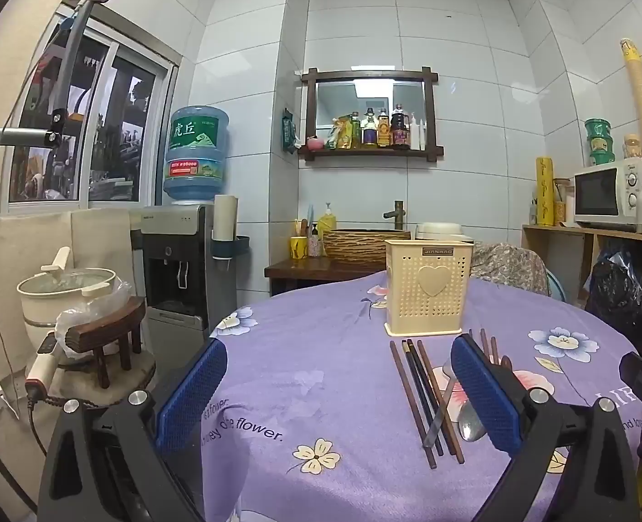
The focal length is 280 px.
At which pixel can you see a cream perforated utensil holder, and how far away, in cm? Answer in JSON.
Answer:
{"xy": [427, 287], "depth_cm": 42.0}

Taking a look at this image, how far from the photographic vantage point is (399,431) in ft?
0.719

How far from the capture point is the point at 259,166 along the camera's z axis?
113.4cm

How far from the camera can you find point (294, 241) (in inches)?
54.00

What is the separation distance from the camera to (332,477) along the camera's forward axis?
0.168 m

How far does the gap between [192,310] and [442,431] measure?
3.252 feet

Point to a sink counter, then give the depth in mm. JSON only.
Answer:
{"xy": [361, 244], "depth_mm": 1059}

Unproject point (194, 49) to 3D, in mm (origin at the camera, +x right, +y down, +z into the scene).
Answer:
(-718, -1145, 1087)

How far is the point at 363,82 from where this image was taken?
136.1 centimetres

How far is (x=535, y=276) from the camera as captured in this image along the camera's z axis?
88.1 cm

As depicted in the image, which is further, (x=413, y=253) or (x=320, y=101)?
(x=320, y=101)

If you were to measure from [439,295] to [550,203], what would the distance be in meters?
1.181

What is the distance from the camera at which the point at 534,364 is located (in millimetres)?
290

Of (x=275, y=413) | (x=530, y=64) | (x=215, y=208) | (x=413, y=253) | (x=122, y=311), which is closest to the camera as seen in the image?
(x=275, y=413)

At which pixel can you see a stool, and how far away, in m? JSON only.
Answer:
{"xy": [109, 326], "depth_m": 0.389}

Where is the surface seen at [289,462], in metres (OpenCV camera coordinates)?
(-0.029, 0.165, 0.186)

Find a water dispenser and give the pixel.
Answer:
(181, 262)

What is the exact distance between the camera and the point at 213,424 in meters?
0.228

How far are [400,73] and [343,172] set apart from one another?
2.219 ft

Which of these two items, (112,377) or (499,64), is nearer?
(112,377)

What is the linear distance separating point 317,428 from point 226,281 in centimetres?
98.6
